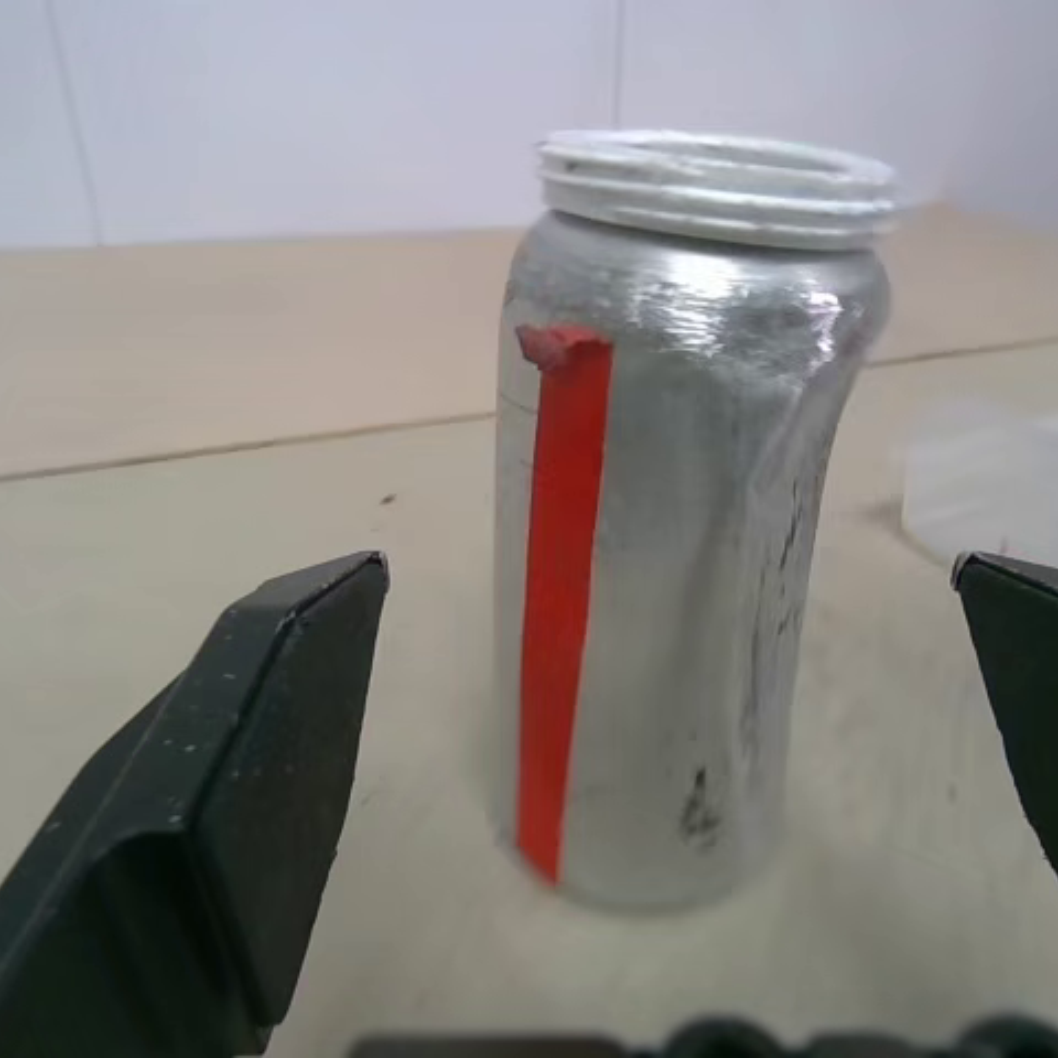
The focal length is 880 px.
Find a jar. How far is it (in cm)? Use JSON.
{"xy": [686, 519], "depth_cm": 11.2}
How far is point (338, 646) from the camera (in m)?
0.084
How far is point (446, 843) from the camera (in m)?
0.151
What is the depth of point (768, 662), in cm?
13.6
